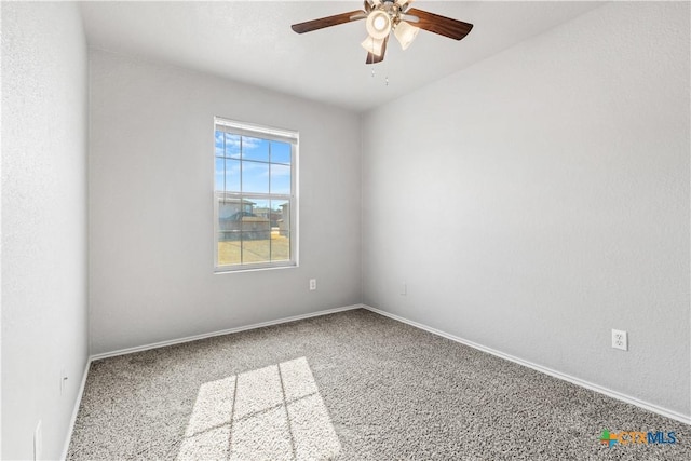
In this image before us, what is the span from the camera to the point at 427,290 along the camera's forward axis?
3465 mm

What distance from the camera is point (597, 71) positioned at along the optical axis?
2207 mm

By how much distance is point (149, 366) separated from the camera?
257 cm

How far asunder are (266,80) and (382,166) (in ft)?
5.17

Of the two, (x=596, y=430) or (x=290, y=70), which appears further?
(x=290, y=70)

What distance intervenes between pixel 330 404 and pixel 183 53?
2925 mm

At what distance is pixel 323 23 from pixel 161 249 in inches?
90.7

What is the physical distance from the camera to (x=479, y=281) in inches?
116

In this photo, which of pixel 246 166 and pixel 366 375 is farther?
pixel 246 166

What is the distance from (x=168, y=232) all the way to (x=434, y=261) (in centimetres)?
253

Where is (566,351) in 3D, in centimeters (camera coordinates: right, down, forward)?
(156, 86, 238)

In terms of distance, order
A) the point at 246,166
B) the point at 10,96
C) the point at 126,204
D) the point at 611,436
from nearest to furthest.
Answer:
the point at 10,96 → the point at 611,436 → the point at 126,204 → the point at 246,166

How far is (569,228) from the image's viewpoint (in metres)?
2.36

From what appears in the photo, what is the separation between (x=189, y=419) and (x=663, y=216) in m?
2.96

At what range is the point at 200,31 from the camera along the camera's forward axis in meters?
2.48

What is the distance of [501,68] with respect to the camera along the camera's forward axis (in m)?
2.76

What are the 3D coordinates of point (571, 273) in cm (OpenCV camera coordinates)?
(158, 30, 236)

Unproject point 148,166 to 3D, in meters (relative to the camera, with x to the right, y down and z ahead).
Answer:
(-1.71, -0.55, 2.92)

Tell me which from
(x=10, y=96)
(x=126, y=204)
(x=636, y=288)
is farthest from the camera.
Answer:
(x=126, y=204)

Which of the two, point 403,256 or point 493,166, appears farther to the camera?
point 403,256

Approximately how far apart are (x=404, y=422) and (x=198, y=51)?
3096 mm

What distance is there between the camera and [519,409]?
1.99 m

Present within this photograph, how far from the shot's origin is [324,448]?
1656mm
